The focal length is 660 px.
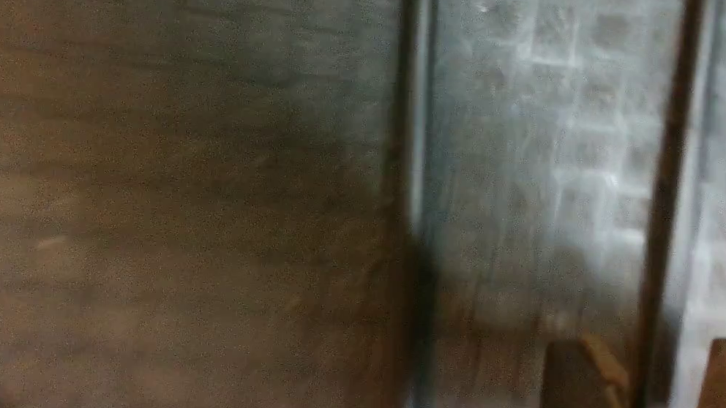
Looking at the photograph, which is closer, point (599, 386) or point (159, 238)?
point (599, 386)

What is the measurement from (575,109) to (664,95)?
18mm

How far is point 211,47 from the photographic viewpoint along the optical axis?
0.134m

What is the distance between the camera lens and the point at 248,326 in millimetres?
138

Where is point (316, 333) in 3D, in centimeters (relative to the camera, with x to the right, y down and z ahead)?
(-1.0, 2.7, 13.8)

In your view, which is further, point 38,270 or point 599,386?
point 38,270

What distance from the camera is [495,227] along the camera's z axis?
0.135 meters

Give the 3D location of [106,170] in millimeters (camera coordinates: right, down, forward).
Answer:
(-51, -7, 136)

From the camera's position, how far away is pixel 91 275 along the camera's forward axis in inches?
5.41

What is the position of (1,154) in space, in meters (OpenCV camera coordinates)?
(-0.070, -0.010, 0.135)

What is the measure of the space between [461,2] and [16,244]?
0.101m

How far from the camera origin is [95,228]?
0.449 ft

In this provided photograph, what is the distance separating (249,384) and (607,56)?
100mm

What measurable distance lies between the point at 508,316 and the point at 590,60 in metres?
0.055

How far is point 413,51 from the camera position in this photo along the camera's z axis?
0.133 m

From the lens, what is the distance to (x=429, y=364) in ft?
0.452

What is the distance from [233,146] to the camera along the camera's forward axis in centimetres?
13.5

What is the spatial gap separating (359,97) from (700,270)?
79 mm

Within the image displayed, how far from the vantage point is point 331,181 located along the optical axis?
0.445 ft

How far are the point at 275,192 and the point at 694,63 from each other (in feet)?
0.293

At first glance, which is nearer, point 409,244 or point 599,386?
point 599,386
